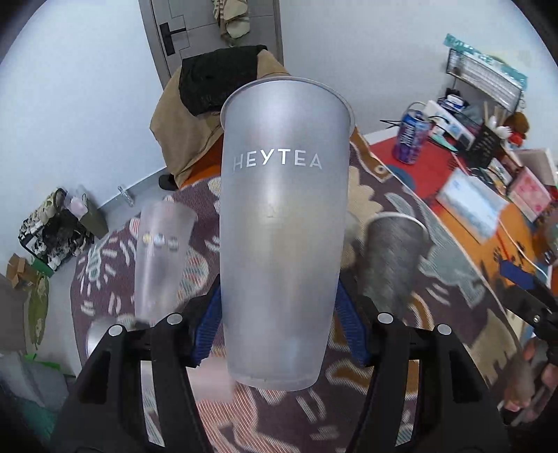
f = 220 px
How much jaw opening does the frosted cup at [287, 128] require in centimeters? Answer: 5.9 cm
